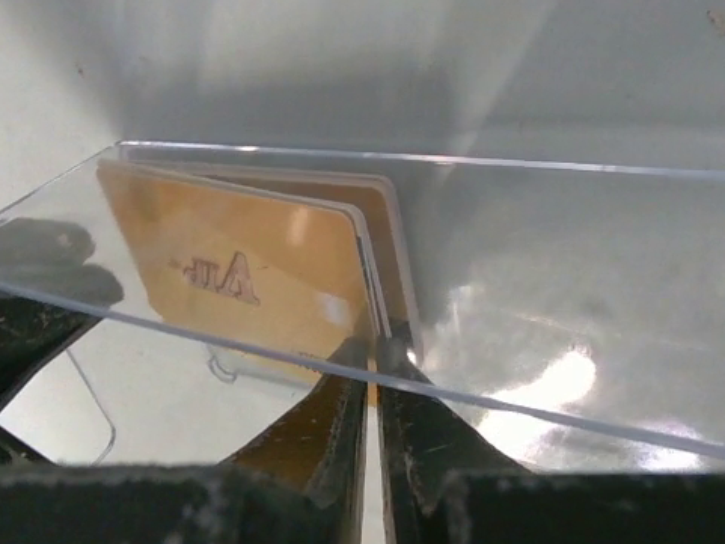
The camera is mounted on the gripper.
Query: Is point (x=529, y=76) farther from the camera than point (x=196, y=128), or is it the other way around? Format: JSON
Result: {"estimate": "point (x=196, y=128)"}
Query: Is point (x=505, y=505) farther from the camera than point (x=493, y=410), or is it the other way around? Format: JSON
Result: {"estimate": "point (x=493, y=410)"}
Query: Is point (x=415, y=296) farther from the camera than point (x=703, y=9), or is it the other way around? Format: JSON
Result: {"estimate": "point (x=415, y=296)"}
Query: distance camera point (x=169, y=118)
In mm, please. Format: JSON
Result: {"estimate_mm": 165}
